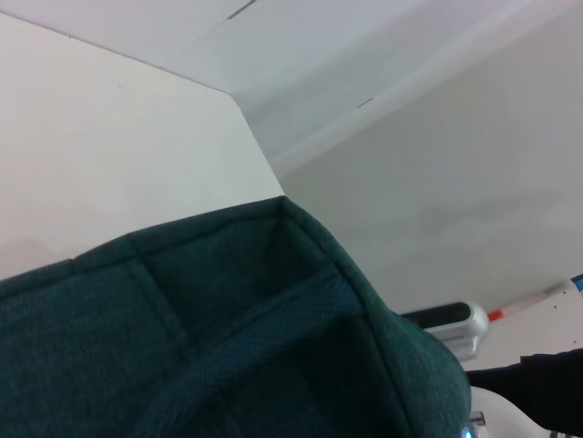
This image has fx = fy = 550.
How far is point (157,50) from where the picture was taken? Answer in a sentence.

From the viewpoint of this photo, point (157,50) is 615 mm away.

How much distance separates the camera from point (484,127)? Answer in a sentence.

From the viewpoint of this photo, point (484,127) is 1417 mm away.

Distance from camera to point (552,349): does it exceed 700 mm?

yes

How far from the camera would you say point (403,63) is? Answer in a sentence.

From where the picture was taken, point (403,63) is about 1092 mm away.

